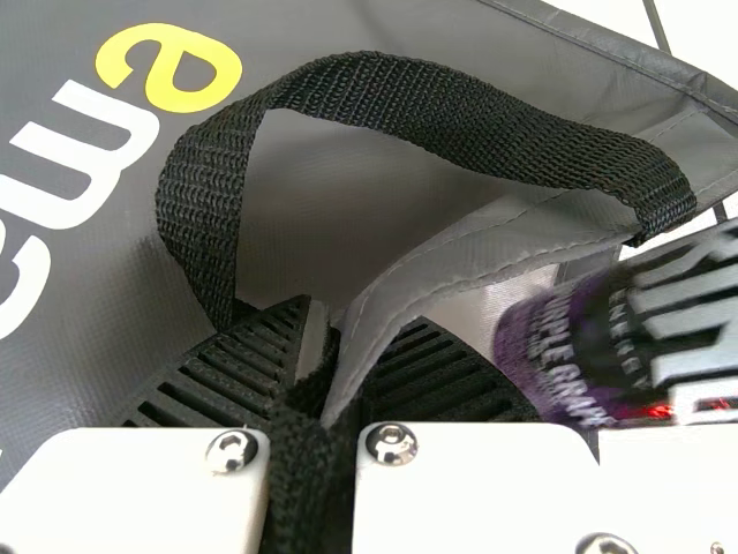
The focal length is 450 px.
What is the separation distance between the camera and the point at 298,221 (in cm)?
22.6
